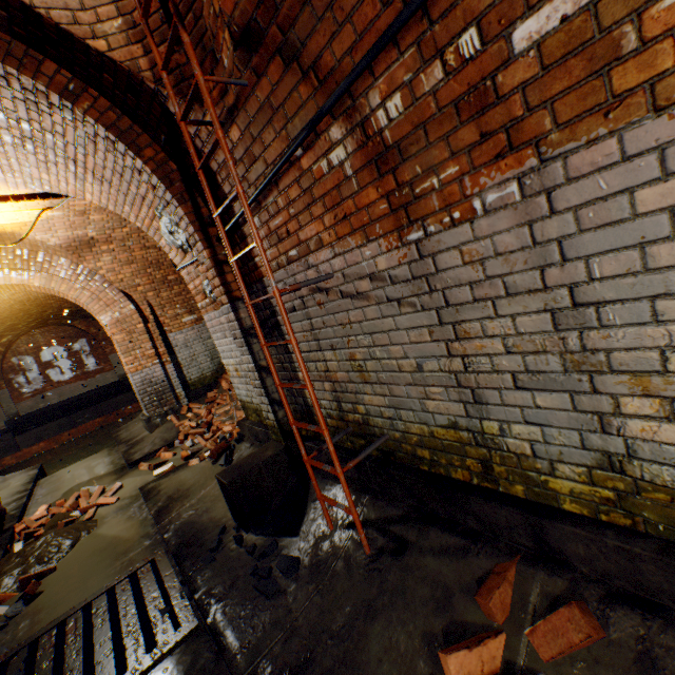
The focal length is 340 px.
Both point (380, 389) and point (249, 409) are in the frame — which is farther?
point (249, 409)

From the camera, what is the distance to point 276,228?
2.60 metres

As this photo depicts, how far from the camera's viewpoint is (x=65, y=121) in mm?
3186

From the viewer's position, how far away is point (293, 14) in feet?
5.36

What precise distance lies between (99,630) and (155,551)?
2.67ft

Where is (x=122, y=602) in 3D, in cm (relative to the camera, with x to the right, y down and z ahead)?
(-193, 238, 303)

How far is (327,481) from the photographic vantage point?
10.00 feet

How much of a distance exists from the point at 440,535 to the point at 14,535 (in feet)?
21.8

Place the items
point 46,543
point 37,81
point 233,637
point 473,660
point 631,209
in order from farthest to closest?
point 46,543 → point 37,81 → point 233,637 → point 473,660 → point 631,209

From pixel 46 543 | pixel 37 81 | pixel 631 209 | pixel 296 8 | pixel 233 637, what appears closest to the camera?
pixel 631 209

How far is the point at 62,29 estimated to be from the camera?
2309 mm

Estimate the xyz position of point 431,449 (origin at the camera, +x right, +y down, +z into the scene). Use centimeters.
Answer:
(62, 74, 222)

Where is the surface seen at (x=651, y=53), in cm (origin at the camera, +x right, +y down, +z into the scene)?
(89, -81, 96)

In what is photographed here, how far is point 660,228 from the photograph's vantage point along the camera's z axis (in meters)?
1.07

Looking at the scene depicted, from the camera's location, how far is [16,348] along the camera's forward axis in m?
17.7

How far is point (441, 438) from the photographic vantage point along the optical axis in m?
2.12

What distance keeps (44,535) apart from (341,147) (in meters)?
6.42

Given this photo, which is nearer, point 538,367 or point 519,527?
point 538,367

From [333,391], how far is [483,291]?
162 cm

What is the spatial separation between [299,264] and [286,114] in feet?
3.13

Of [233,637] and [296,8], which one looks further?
[233,637]

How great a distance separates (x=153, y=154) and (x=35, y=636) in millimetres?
4351

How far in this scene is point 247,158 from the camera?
2.45m
